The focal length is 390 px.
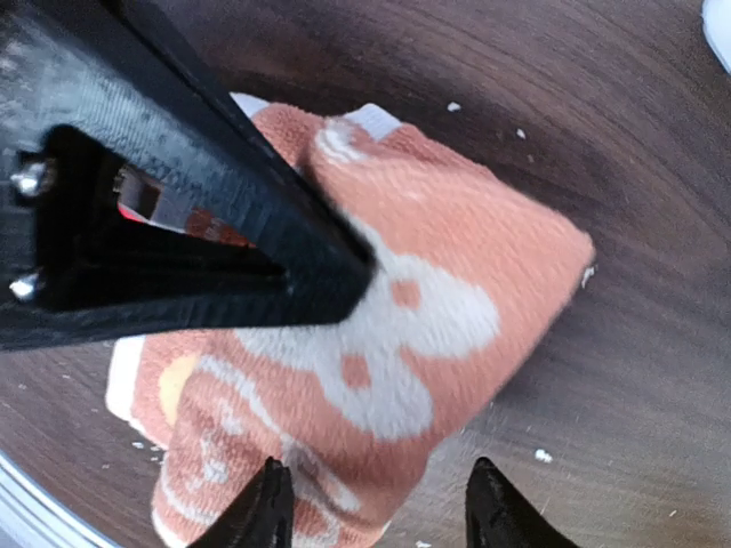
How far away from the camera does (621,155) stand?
0.336ft

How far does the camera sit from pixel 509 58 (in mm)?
100

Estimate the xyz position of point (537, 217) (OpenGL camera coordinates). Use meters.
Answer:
(0.031, 0.010, -0.068)

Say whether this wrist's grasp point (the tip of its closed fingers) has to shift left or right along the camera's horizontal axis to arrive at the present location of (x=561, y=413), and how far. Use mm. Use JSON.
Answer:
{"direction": "right", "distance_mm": 66}

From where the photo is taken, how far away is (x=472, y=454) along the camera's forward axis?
0.410 feet

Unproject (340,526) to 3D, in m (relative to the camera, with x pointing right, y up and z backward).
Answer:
(-0.008, -0.066, -0.085)

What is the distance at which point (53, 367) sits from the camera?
137 millimetres

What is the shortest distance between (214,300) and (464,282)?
0.047 meters

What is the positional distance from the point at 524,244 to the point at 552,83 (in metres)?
0.068

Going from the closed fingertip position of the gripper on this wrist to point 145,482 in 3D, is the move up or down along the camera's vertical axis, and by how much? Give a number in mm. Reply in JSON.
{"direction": "down", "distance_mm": 45}

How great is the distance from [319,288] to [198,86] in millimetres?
43

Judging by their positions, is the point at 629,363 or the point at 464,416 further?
the point at 629,363

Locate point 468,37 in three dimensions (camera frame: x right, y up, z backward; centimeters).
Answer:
(3.0, 7.1, -10.0)

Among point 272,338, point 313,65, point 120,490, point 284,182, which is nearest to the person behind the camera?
point 284,182

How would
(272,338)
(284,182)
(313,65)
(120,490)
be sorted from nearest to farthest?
(284,182) → (272,338) → (313,65) → (120,490)

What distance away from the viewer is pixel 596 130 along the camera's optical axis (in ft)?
0.334

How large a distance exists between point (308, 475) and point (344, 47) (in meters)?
0.119

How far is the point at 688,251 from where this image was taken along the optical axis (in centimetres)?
10.5

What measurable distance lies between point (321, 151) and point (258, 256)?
0.082 ft

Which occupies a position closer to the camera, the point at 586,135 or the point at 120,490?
the point at 586,135

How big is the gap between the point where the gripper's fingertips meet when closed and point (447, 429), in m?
0.027

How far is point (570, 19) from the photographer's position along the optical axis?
0.313ft

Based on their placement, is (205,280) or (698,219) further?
(698,219)

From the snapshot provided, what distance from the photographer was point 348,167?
68mm

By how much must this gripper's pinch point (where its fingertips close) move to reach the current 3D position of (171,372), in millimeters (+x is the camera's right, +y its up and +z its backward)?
(-67, 21, -20)

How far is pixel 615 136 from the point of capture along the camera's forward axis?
10.1cm

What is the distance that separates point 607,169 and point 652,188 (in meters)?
0.020
